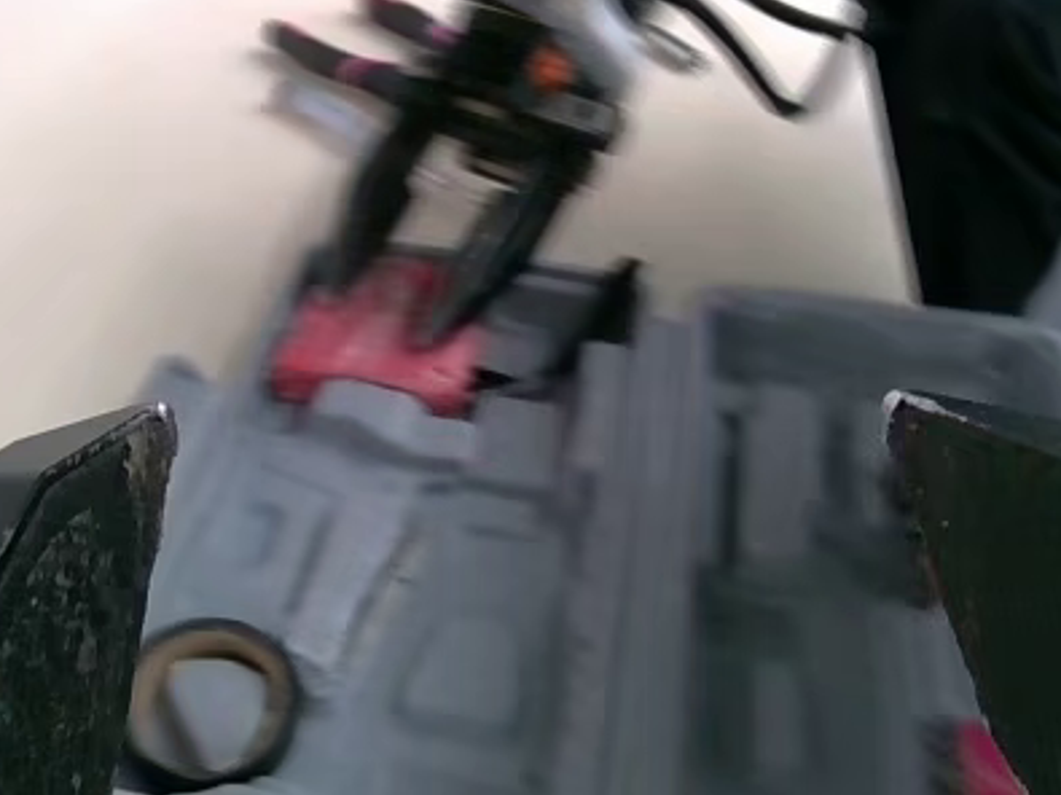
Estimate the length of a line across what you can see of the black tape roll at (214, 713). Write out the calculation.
True size ≈ 3.7 cm
Edge pixels: (214, 619), (214, 785)
Size in the image = 785 - 619 = 166 px
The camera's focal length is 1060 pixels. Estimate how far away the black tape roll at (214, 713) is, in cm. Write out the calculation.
Distance = focal length · true size / size in the image = 1060 · 3.7 / 166 = 23.6 cm
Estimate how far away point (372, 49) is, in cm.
48.3
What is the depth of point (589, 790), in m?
0.208
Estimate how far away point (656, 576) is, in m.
0.247
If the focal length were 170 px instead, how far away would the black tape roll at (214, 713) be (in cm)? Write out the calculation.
Distance = focal length · true size / size in the image = 170 · 3.7 / 166 = 3.8 cm
